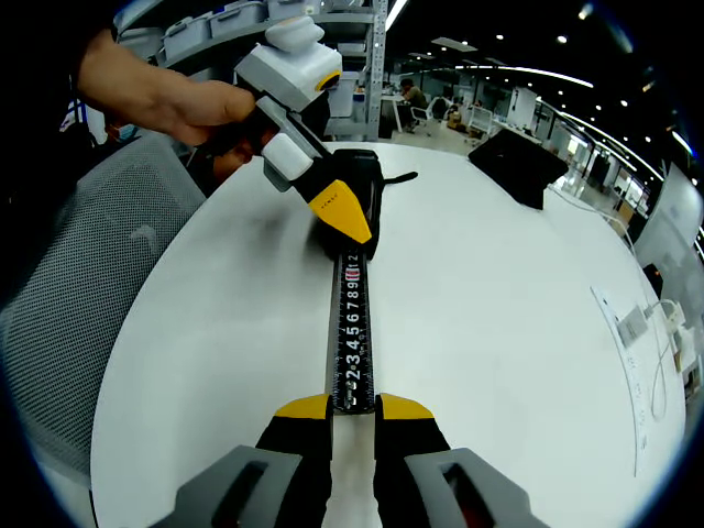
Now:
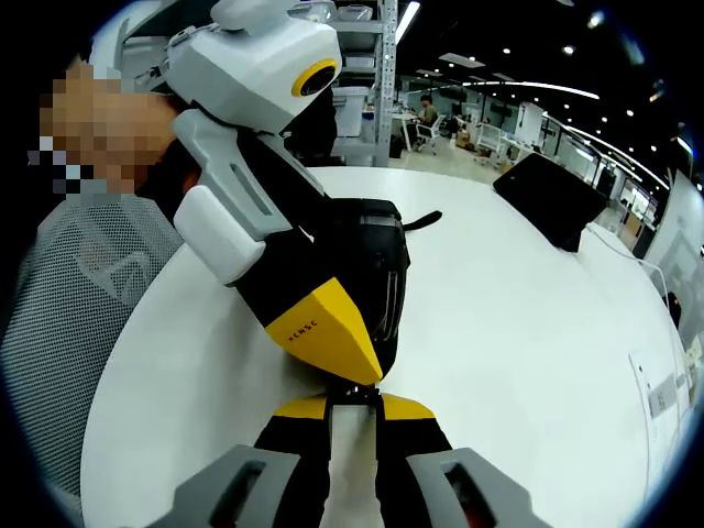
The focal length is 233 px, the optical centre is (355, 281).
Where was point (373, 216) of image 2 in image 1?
[362, 155]
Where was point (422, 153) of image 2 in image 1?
[416, 134]
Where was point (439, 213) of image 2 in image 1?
[415, 173]
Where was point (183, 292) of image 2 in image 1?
[214, 226]
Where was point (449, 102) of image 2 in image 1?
[441, 85]
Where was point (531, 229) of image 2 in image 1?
[498, 189]
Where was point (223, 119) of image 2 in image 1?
[282, 103]
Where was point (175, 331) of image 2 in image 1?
[211, 249]
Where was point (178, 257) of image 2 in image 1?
[205, 207]
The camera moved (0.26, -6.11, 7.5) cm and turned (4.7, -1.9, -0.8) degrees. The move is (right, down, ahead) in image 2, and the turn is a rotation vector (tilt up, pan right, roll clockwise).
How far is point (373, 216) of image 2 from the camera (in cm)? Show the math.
Match in image 1: (362, 155)
Lens distortion: too large to triangulate
Depth by eye ≈ 10.7 cm
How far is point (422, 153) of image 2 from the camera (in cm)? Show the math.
Match in image 1: (416, 134)
Lens distortion: too large to triangulate
Depth by eye ≈ 364.0 cm
